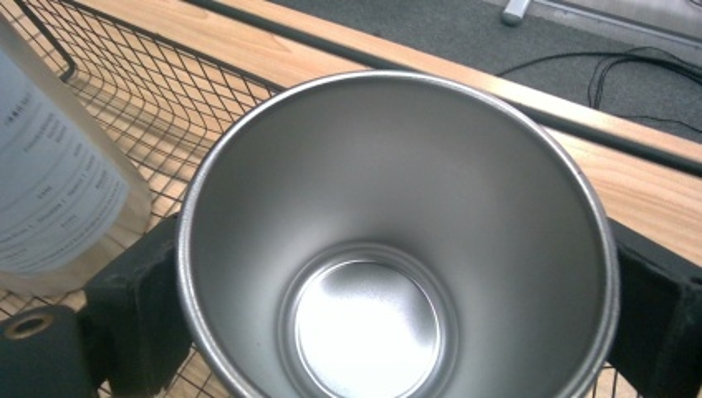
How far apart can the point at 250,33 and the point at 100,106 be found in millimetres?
124

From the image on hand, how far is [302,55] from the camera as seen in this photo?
0.277 meters

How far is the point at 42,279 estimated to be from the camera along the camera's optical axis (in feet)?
0.547

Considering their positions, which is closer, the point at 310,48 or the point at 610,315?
the point at 610,315

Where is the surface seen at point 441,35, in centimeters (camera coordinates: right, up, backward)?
(32.2, 57.6, -127.0)

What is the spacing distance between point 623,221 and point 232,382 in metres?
0.240

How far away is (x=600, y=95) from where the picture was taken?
1.142 m

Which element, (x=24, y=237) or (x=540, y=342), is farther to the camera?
(x=24, y=237)

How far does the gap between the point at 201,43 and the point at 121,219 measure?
0.168 meters

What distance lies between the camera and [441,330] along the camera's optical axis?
104mm

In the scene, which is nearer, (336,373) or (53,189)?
(336,373)

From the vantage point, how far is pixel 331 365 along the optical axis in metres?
0.100

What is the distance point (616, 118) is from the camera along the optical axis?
9.77 inches

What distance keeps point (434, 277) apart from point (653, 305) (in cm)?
5.3

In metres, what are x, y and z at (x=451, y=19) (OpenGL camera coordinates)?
(0.369, 0.656, -1.311)

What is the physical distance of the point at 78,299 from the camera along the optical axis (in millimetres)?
186

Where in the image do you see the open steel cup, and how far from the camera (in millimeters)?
(398, 241), 111 millimeters

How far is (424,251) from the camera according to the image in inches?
4.23
